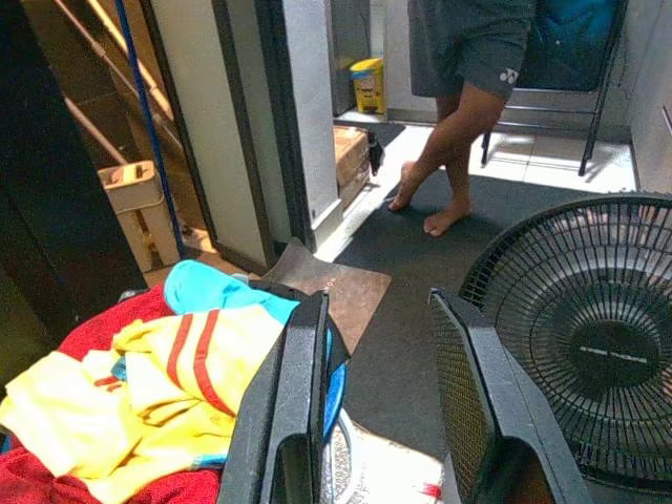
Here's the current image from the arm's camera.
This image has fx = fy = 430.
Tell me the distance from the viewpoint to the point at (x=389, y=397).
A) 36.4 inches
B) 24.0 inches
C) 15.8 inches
A) 36.4 inches
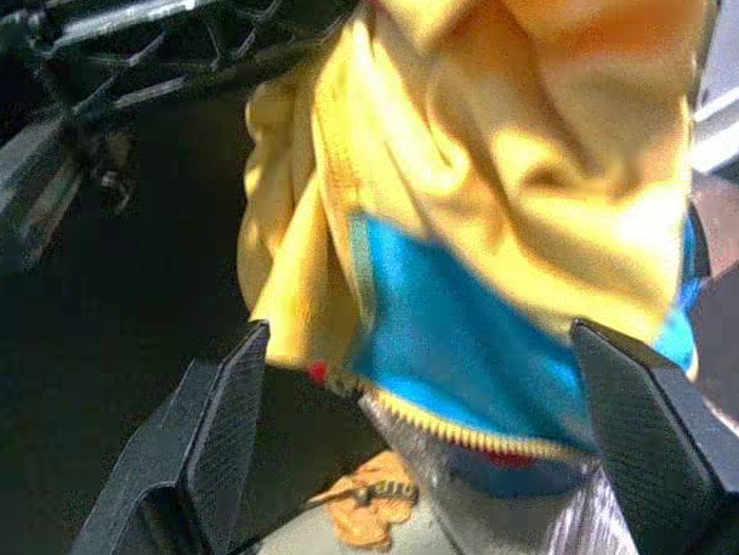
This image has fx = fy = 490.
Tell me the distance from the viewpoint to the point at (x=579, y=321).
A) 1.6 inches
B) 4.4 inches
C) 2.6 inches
B) 4.4 inches
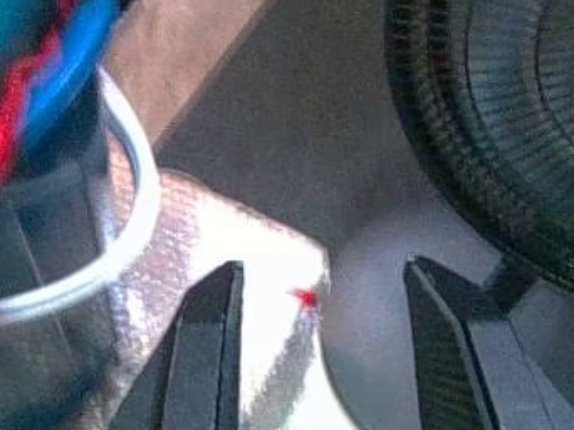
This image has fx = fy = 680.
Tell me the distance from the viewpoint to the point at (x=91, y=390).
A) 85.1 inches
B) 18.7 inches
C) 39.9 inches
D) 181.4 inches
B) 18.7 inches
